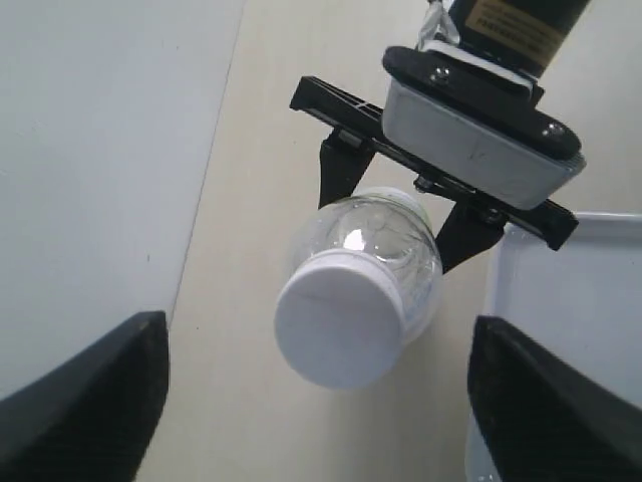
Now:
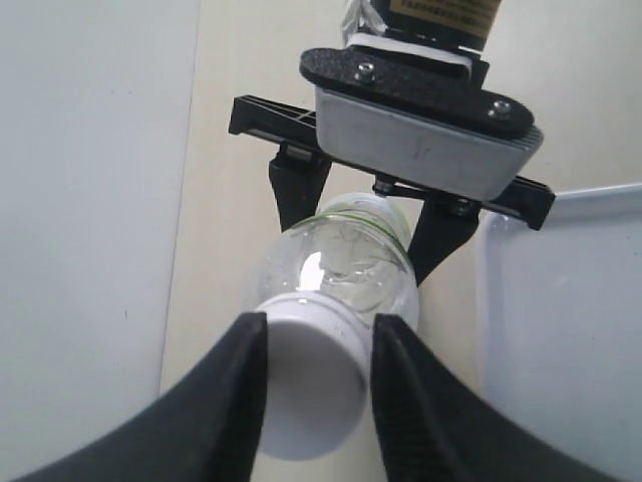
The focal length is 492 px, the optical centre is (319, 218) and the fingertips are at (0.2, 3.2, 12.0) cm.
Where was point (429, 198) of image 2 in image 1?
[460, 203]
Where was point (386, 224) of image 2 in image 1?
[420, 217]
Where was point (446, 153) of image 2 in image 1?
[499, 160]
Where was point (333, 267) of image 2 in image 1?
[374, 242]
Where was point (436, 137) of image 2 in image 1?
[493, 144]
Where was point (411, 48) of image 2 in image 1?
[482, 63]
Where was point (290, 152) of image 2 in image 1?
[342, 136]
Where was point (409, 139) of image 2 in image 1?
[469, 141]
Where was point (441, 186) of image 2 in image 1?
[487, 189]
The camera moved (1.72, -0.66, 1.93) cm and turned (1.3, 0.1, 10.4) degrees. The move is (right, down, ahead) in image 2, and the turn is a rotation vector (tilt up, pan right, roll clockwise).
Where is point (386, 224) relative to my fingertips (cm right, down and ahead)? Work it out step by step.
In image 1: (420, 217)
Lens distortion: small
Corrected for the turn = (420, 217) rotated by (-1.3, -0.1, -10.4) degrees = (418, 210)
Disparity in x = 418 - 386 = 32 px
Pixels from centre = 418 - 319 = 99 px
Depth = (focal length * move right - pixels from centre * move ahead) / disparity = (492 * 1.72 - 99 * 1.93) / 32 = (846.24 - 191.07) / 32 = 655.17 / 32 = 20.5 cm
Right of the camera = (x - centre x) * depth / focal length = (386 - 319) * 20.5 / 492 = 2.8 cm
Down from the camera = (y - centre y) * depth / focal length = (224 - 218) * 20.5 / 492 = 0.2 cm
Offset = (right, down, depth) - fingertips = (2.8, 0.2, 20.5) - (0.2, 3.2, 12.0) = (2.6, -3.0, 8.5) cm
If I closed now, would that point be between the fingertips? no
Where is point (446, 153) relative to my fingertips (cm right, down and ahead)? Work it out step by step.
In image 1: (499, 160)
Lens distortion: small
Corrected for the turn = (499, 160) rotated by (-1.3, -0.1, -10.4) degrees = (485, 140)
Disparity in x = 485 - 446 = 39 px
Pixels from centre = 485 - 319 = 166 px
Depth = (focal length * move right - pixels from centre * move ahead) / disparity = (492 * 1.72 - 166 * 1.93) / 39 = (846.24 - 320.38) / 39 = 525.86 / 39 = 13.5 cm
Right of the camera = (x - centre x) * depth / focal length = (446 - 319) * 13.5 / 492 = 3.5 cm
Down from the camera = (y - centre y) * depth / focal length = (153 - 218) * 13.5 / 492 = -1.8 cm
Offset = (right, down, depth) - fingertips = (3.5, -1.8, 13.5) - (0.2, 3.2, 12.0) = (3.3, -5.0, 1.5) cm
If I closed now, would that point be between the fingertips? no
